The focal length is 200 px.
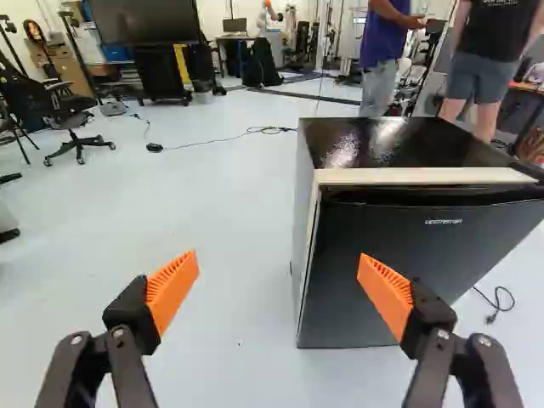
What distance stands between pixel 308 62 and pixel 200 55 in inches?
184.01

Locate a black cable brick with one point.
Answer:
[153,146]

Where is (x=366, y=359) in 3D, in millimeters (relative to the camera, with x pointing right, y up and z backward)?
(342, -579, -791)

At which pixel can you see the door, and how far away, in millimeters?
[459,246], 423 millimeters

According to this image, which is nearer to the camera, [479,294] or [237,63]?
[479,294]

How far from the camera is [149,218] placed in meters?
1.38

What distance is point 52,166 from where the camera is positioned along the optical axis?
197.7 cm

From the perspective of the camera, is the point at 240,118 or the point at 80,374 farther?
the point at 240,118

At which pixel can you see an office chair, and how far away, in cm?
(76, 118), 177.9 cm

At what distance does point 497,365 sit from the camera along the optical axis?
0.283ft

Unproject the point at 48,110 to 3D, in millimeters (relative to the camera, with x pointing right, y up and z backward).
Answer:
(-1802, 795, -1525)

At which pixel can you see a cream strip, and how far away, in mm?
(425, 176), 379 mm

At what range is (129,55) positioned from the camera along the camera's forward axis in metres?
3.59

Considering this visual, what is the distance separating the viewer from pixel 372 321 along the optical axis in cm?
66.1

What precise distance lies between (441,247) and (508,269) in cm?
119.6

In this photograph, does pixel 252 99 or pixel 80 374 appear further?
pixel 252 99

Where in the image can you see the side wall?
(303,212)

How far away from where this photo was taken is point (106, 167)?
195.8cm

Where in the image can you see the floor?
(212, 280)

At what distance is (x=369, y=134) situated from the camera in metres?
0.54

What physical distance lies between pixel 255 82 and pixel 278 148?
386.7cm

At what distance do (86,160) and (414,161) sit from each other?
2840mm

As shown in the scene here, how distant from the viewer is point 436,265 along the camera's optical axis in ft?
1.52
